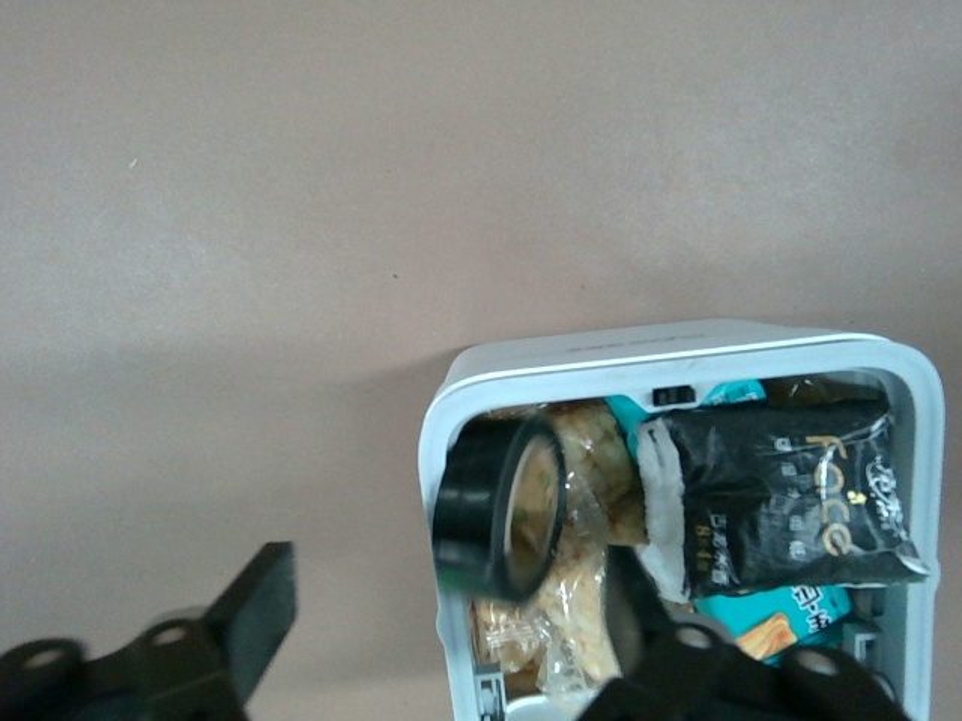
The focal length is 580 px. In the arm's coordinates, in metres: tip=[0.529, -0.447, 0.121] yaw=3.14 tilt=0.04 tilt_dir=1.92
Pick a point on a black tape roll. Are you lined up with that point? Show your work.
Black tape roll: at (499, 509)
Where the gripper would land: (449, 587)
Error right in the picture ≈ 0.015 m
Error up in the picture ≈ 0.025 m
Picture right, in the arm's axes = (cos(yaw), sin(yaw)) = (cos(3.14), sin(3.14)) = (-1.000, 0.002)
Picture up, in the arm's axes = (-sin(yaw), cos(yaw)) = (-0.002, -1.000)
Move = error right × picture right + error up × picture up = 0.015 × (-1.000, 0.002) + 0.025 × (-0.002, -1.000) = (-0.015, -0.025) m
New position = tip + move = (0.529, -0.447) + (-0.015, -0.025) = (0.514, -0.472) m
Length of the move = √((-0.015)² + (-0.025)²) = 0.029 m
Lined up (within 0.02 m)? 0.029 ≥ 0.02, so no
